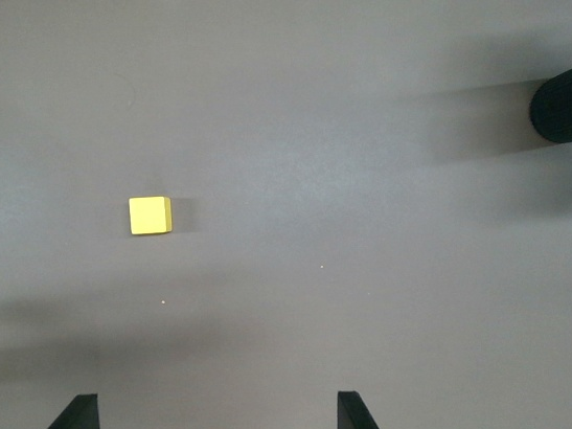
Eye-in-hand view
How far away does the block sit from the point where this was shot? No need to be exact. Tell me briefly. Answer: Maybe 22 inches.
What's the sideways correction so the jaws line up with the block? No need to be exact. Tell me briefly. Answer: Looks like 5 inches left.
